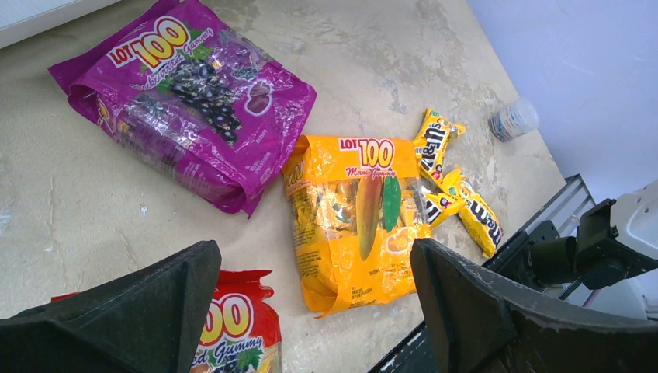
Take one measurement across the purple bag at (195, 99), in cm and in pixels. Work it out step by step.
Actual size ≈ 16.8 cm
Endpoints: (111, 36), (282, 165)
Apparent size = √((282 - 111)² + (165 - 36)²) = 214 px
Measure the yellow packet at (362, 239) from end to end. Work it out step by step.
Actual size ≈ 15.2 cm
Endpoints: (346, 138), (372, 303)
Apparent size = √((372 - 346)² + (303 - 138)²) = 167 px
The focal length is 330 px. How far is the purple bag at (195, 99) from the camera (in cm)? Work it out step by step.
Distance = focal length × actual size / apparent size = 330 × 16.8 / 214 = 25.9 cm
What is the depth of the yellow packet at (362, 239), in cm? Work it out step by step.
Distance = focal length × actual size / apparent size = 330 × 15.2 / 167 = 30.0 cm
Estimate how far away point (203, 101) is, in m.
0.276
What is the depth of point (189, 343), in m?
0.118
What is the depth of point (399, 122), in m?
0.459
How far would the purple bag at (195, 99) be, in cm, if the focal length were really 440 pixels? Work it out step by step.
Distance = focal length × actual size / apparent size = 440 × 16.8 / 214 = 34.5 cm
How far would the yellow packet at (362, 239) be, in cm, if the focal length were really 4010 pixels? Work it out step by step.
Distance = focal length × actual size / apparent size = 4010 × 15.2 / 167 = 365.0 cm
